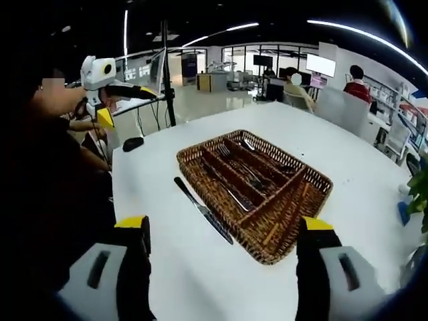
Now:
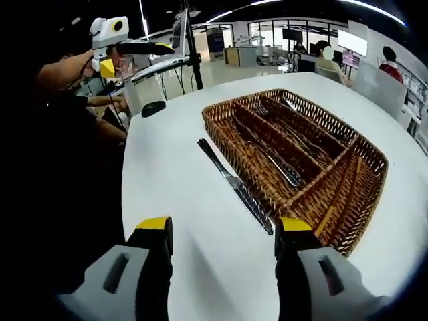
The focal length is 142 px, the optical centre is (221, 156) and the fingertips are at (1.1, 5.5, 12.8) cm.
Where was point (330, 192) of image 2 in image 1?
[276, 213]
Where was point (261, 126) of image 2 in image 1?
[222, 166]
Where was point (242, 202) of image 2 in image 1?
[210, 224]
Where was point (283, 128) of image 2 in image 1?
[241, 165]
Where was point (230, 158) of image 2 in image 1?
[199, 192]
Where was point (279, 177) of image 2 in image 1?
[236, 205]
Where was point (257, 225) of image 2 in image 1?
[222, 239]
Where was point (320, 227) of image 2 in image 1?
[268, 238]
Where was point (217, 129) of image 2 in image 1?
[189, 171]
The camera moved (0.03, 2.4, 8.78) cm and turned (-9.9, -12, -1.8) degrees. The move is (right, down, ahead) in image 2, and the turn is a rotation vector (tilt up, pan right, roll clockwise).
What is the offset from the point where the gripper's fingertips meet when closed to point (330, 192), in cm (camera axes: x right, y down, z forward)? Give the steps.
Same point in image 1: (276, 213)
Lens distortion: too large to triangulate
Estimated depth ≈ 16.8 cm
Right of the camera ≈ 16.9 cm
Down from the camera ≈ 5.6 cm
Offset = (right, down, depth) - fingertips = (16.9, 5.6, 16.8) - (1.1, 5.5, 12.8) = (15.8, 0.1, 4.0) cm
Between the fingers? no
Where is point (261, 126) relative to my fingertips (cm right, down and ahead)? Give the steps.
Same point in image 1: (222, 166)
Lens distortion: too large to triangulate
Estimated depth ≈ 25.7 cm
Right of the camera ≈ 7.5 cm
Down from the camera ≈ -5.9 cm
Offset = (right, down, depth) - fingertips = (7.5, -5.9, 25.7) - (1.1, 5.5, 12.8) = (6.4, -11.4, 12.9) cm
Between the fingers? no
